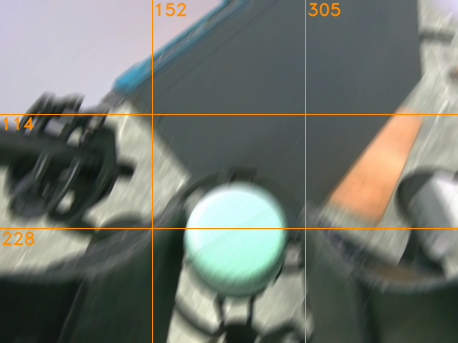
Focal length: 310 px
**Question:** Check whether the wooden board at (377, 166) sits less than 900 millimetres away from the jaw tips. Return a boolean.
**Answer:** True

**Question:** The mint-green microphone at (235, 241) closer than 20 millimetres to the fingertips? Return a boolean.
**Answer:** False

